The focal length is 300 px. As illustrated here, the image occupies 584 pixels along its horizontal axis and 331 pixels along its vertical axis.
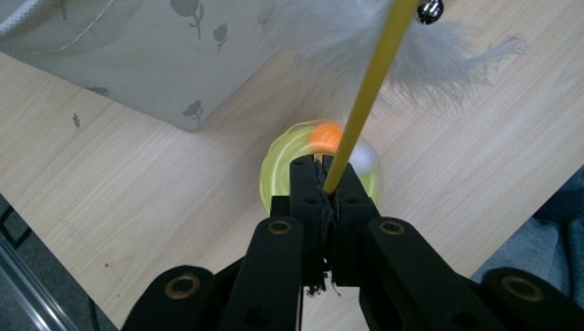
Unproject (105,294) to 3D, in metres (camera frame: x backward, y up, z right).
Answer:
(-0.296, -0.129, -0.187)

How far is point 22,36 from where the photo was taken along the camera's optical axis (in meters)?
0.111

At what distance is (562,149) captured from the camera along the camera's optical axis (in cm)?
26.9

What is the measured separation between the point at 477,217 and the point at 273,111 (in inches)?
8.42

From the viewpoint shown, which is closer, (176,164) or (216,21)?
(216,21)

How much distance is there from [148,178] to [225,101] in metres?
0.110

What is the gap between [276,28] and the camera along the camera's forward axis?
25.3 cm

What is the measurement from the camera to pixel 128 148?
0.994 ft

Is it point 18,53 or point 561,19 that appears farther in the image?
point 561,19

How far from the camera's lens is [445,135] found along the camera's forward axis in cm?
27.8

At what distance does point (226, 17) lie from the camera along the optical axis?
190 millimetres

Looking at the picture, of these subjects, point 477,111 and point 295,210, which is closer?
point 295,210

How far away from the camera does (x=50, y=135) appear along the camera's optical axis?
0.311m

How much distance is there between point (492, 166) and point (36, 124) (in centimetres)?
45.9

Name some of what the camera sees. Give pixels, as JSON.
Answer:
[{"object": "thin yellow wand", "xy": [369, 90]}, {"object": "small bell", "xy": [430, 7]}]

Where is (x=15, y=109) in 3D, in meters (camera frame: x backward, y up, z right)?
(-0.317, 0.060, -0.295)

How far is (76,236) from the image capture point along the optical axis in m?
0.302

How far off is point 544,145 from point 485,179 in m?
0.061
